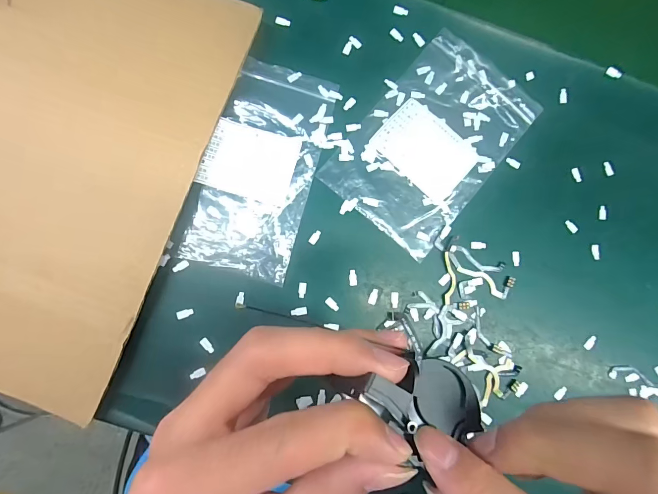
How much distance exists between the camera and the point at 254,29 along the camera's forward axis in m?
0.254

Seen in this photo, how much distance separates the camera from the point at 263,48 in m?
0.273

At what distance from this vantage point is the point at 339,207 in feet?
0.865

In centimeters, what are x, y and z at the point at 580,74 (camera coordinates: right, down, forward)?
(19.5, -13.3, 28.0)

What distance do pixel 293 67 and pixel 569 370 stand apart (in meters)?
0.304

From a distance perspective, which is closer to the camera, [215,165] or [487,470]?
[487,470]

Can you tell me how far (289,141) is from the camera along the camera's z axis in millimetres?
262

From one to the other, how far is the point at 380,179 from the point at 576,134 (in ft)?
0.526

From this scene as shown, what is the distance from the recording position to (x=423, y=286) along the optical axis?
0.263 m

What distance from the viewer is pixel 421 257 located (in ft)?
0.865

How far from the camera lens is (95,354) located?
0.748 ft

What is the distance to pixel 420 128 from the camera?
270 mm

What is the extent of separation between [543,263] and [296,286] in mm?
185

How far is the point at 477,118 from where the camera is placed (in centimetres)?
27.7

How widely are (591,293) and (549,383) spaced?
7.4 centimetres

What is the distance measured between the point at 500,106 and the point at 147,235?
272mm

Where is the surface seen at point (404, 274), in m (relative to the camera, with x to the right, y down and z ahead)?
(0.055, 0.020, 0.262)

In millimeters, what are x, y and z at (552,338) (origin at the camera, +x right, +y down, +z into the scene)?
(163, 67, 264)

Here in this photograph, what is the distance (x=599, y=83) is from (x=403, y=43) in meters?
0.157
